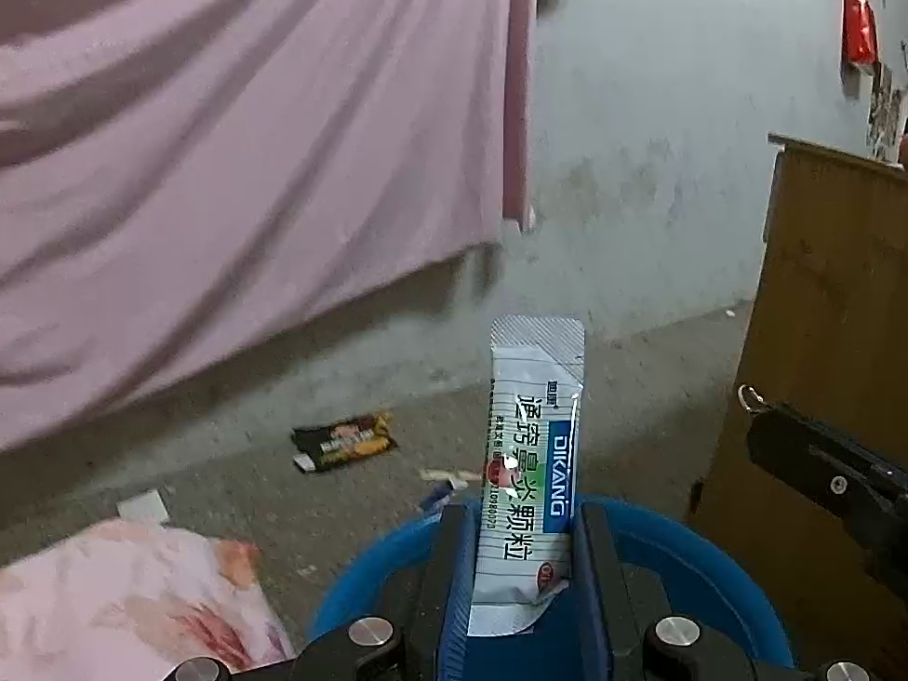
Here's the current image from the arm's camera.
**After flipping this image so left swaps with right, is the blue basin located at column 738, row 616 on the right or left?**
left

**Is the blue basin located at column 738, row 616's pixel x-coordinate greater than half the image width?**
yes

